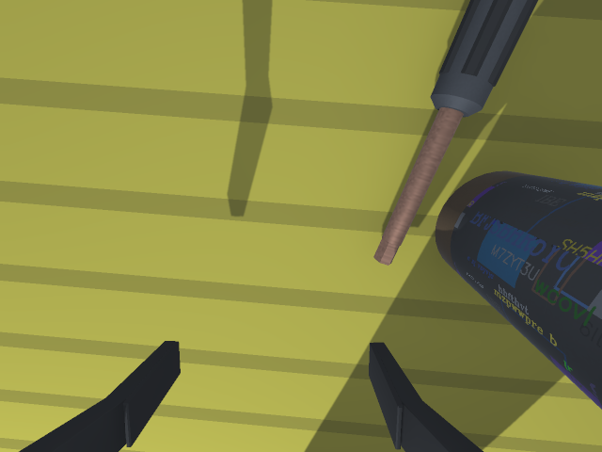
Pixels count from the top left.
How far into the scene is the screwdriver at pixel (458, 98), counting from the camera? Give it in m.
0.093 meters or so.
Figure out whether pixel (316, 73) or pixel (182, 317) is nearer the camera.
Pixel (316, 73) is the nearer one.
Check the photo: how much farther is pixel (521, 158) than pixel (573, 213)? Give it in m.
By about 0.045 meters.
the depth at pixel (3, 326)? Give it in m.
The depth is 0.154 meters.
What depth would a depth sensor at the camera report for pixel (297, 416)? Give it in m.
I'd say 0.165 meters.
